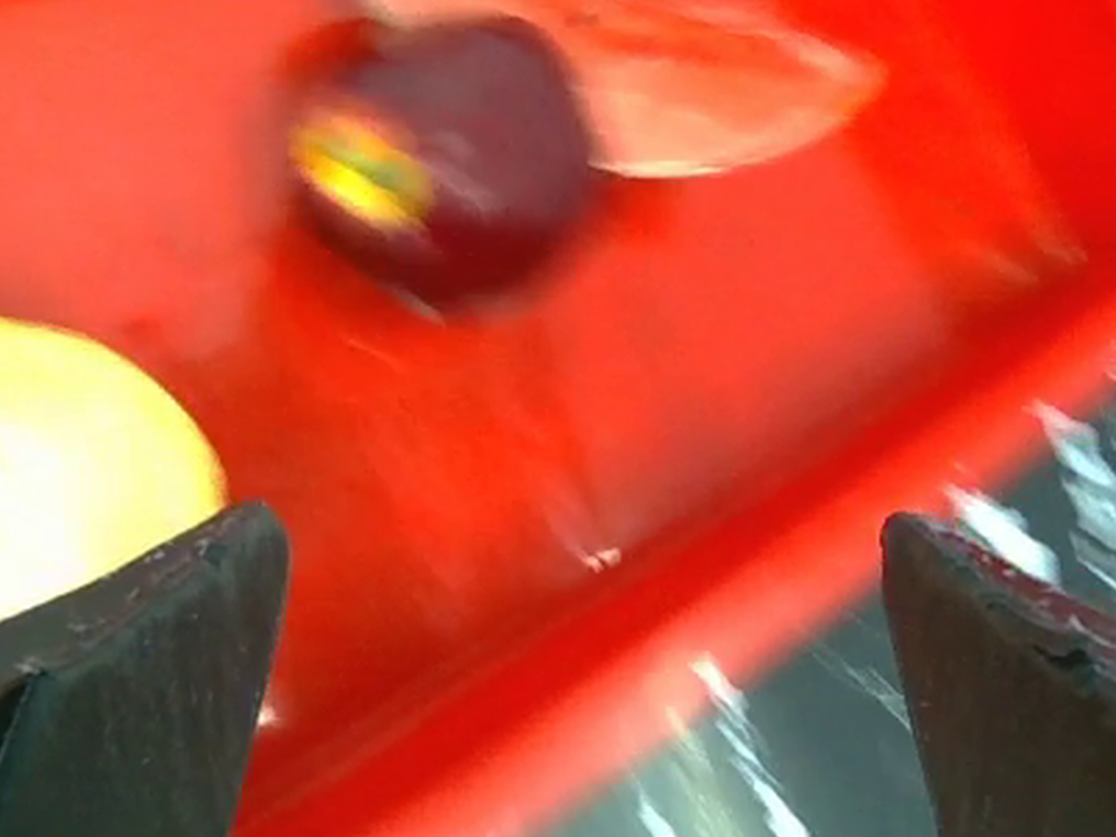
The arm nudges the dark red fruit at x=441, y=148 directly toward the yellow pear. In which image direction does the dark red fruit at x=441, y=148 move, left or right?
Left

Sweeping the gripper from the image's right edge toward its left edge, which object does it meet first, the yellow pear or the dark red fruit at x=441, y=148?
The dark red fruit

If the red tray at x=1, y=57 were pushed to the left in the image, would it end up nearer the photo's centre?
No

